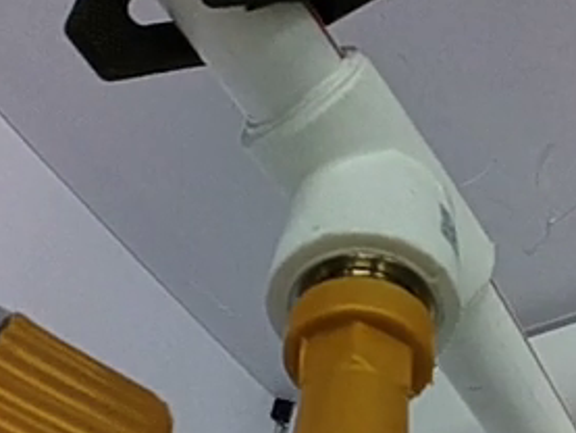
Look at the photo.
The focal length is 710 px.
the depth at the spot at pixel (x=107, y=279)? 31.0 inches.
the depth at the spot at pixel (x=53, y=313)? 27.9 inches.
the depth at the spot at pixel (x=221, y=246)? 31.1 inches.
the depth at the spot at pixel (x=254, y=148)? 5.7 inches.
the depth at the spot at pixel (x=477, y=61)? 23.2 inches.
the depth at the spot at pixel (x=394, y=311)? 4.5 inches.
